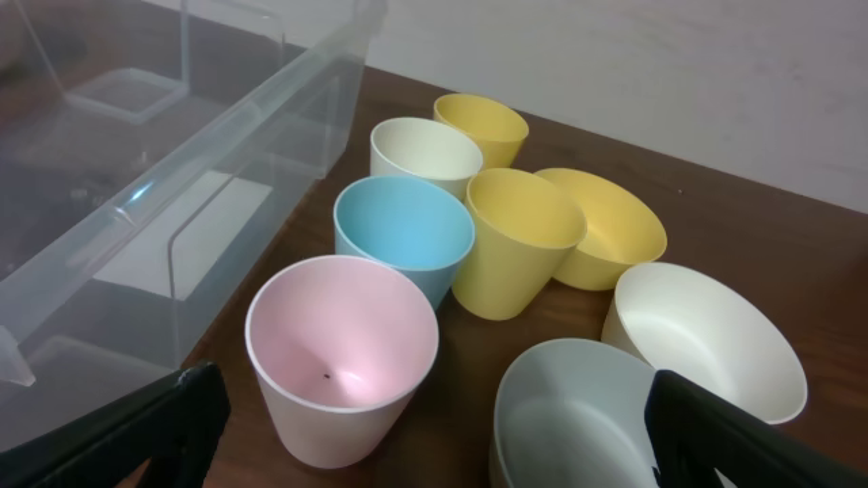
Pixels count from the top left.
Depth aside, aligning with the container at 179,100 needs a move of 23.9 cm to the left and 2.1 cm up.
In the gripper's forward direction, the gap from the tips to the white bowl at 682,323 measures 20.7 cm.
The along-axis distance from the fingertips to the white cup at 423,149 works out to 25.4 cm.
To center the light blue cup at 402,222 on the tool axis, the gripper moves 1.9 cm to the left and 3.2 cm down.
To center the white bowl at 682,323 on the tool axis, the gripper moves 19.1 cm to the right and 12.3 cm down.
